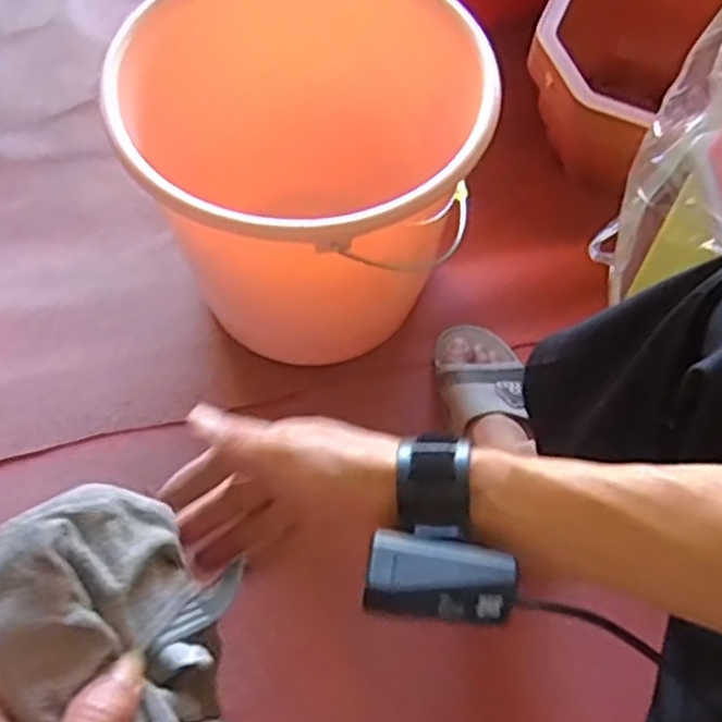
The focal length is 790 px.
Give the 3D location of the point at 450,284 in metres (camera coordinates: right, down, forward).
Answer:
(0.108, -0.092, 0.956)

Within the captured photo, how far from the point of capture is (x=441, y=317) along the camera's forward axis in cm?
96.2

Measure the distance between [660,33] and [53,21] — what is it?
2.582 feet

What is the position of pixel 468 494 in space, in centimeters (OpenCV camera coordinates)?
(5.2, 6.5, 38.3)

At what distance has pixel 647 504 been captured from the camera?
35.1 cm

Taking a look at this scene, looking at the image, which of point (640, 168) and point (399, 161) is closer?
point (640, 168)

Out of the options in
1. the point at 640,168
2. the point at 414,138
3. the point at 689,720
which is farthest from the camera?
the point at 414,138

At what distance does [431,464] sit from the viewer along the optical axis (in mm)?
384

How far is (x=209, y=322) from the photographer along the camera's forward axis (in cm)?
88.8

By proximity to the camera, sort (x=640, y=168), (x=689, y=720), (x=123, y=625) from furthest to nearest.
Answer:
(x=640, y=168)
(x=689, y=720)
(x=123, y=625)

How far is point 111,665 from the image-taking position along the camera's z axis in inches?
14.78

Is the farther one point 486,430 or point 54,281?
point 54,281

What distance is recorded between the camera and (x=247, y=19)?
2.623ft

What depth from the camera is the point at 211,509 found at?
0.47 meters

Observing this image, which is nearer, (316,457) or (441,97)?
(316,457)

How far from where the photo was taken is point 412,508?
38.8 centimetres

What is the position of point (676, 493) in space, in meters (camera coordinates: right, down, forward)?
(0.139, 0.058, 0.347)

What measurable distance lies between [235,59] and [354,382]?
0.37m

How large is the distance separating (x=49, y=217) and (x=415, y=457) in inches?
29.14

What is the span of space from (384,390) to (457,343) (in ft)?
0.32

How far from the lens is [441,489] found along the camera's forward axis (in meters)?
0.38

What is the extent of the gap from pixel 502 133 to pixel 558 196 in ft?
0.34

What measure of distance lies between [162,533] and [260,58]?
1.897ft
